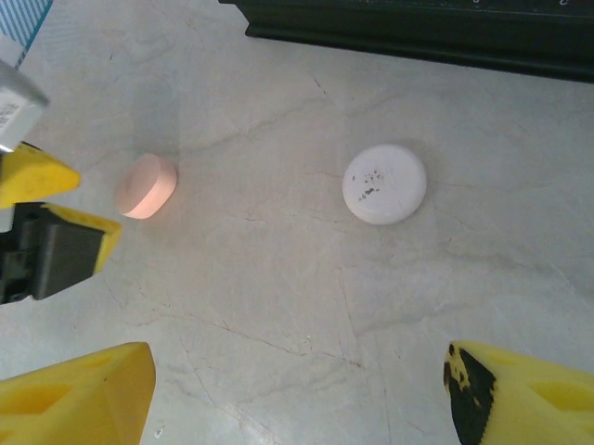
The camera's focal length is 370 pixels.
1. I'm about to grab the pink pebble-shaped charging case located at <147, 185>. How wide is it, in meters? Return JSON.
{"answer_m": 0.057}
